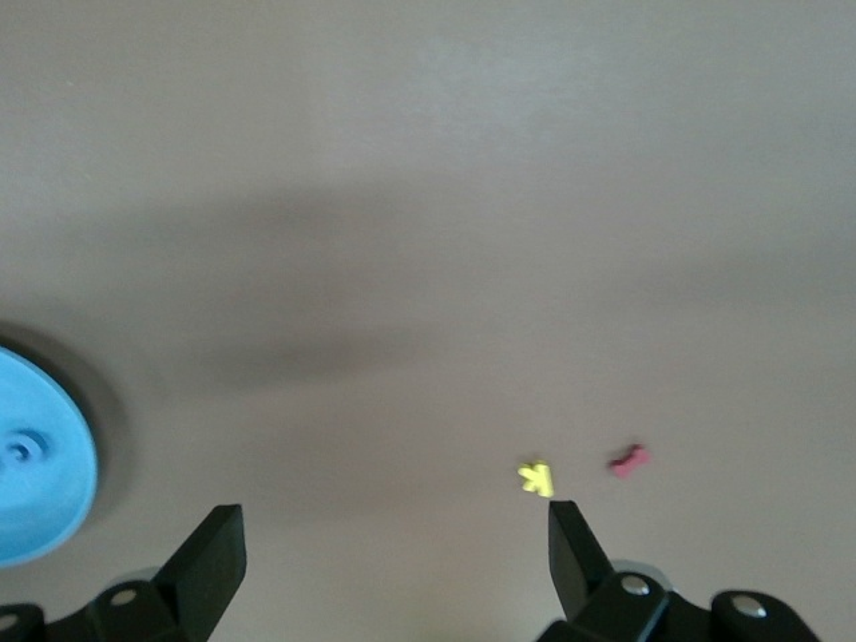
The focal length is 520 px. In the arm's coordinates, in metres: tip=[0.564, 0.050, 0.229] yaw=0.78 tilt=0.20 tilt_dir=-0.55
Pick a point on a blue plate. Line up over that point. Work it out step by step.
Blue plate: pixel (42, 462)
Spot straight below the gripper: (397, 305)
Offset right in the image: about -0.282 m
Offset up in the image: about -0.117 m
Image right, in the arm's axes = (cos(yaw), sin(yaw)) = (cos(0.78), sin(0.78)) = (0.711, 0.703)
Image up, in the arm's axes = (-sin(yaw), cos(yaw)) = (-0.703, 0.711)
Move = offset right * image right + offset up * image up = -0.282 * (0.711, 0.703) + (-0.117) * (-0.703, 0.711) = (-0.118, -0.281) m
Goal = tip + move = (0.564, 0.050) + (-0.118, -0.281) = (0.446, -0.231) m
Distance to move = sqrt((-0.118)^2 + (-0.281)^2) = 0.305 m
Lined up before moving (within 0.02 m)? 0.305 >= 0.02, so no
